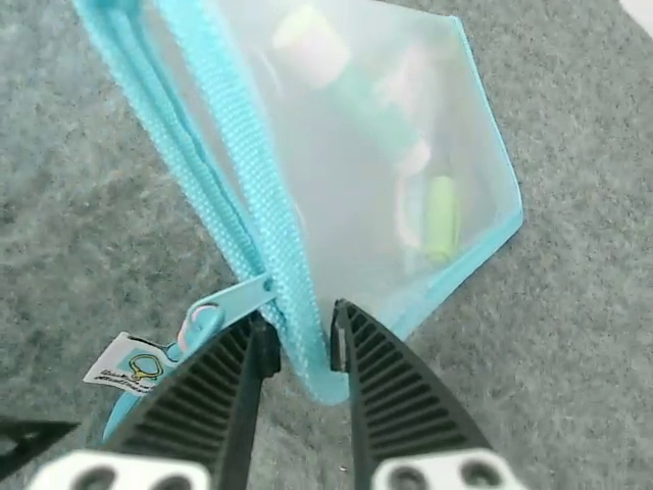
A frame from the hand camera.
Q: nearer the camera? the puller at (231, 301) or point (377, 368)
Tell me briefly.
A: Point (377, 368), by the look of it.
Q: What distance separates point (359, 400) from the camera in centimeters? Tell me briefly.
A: Estimated at 9.7 cm.
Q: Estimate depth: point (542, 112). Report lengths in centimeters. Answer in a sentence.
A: The depth is 29.2 cm.
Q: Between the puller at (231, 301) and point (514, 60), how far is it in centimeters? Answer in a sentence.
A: It comes to 26.0 cm.
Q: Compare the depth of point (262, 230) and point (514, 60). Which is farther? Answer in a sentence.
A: That would be point (514, 60).
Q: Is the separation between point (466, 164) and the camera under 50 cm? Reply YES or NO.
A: YES
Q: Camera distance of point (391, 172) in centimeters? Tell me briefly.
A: Looks like 23.9 cm.
